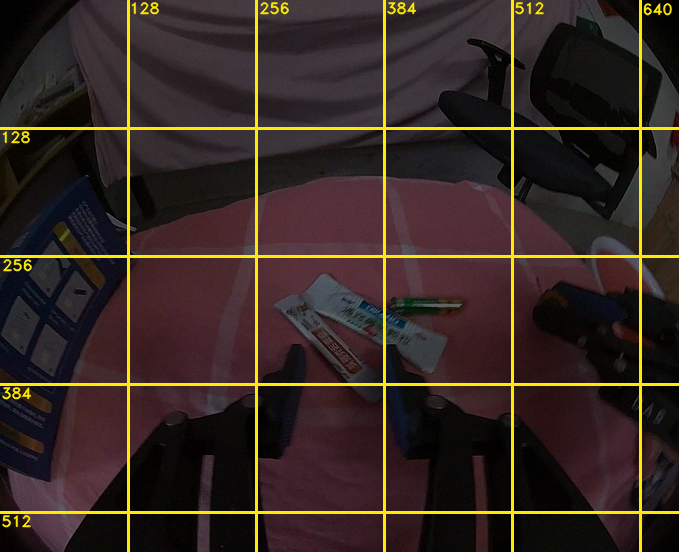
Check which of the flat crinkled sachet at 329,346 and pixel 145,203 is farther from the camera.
pixel 145,203
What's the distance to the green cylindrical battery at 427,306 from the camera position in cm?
13.7
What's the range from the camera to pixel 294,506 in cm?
7.1
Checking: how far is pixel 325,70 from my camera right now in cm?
58.0
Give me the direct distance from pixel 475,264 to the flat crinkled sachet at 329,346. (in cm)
11.5
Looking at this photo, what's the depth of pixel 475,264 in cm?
16.3
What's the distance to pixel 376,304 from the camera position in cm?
14.2
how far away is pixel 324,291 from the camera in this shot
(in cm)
14.3
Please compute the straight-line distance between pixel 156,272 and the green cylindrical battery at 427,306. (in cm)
17.3
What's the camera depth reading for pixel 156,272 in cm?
14.4
